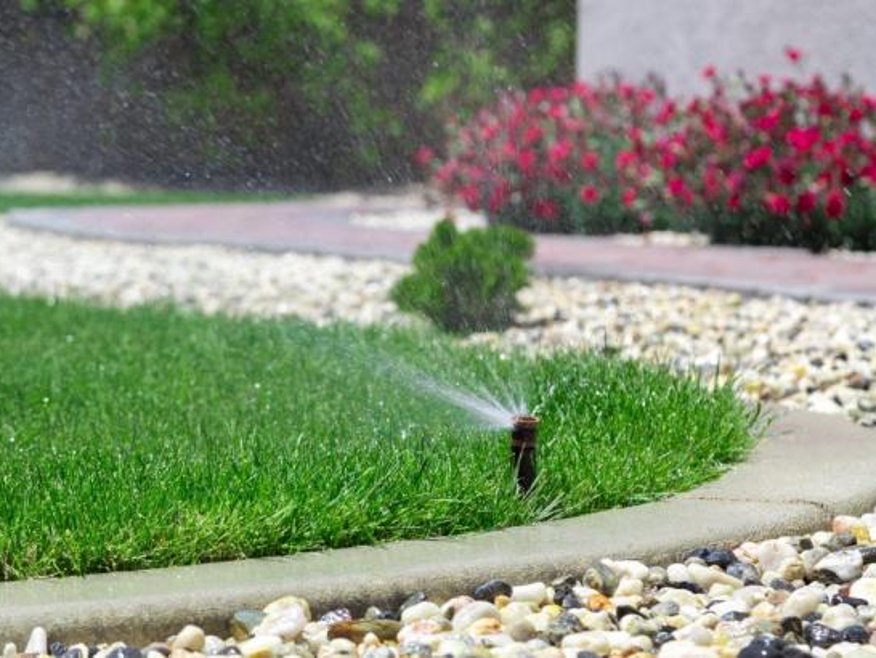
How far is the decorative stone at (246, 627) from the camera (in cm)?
289.8
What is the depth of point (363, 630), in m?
2.926
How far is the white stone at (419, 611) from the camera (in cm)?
298.2
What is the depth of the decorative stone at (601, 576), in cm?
316.6
